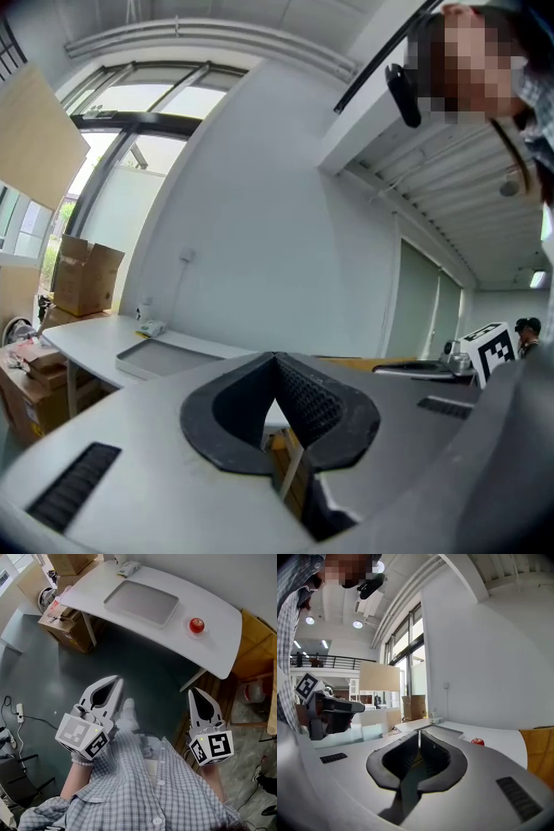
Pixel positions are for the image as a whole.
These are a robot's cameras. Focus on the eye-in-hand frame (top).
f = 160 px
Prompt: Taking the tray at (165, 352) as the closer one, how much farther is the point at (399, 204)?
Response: 103.4 centimetres

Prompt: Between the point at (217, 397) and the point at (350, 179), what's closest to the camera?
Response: the point at (217, 397)

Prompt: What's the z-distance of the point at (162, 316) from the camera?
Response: 93.7 centimetres

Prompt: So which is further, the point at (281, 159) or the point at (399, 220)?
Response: the point at (399, 220)

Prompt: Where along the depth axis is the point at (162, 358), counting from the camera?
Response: 51.7 centimetres

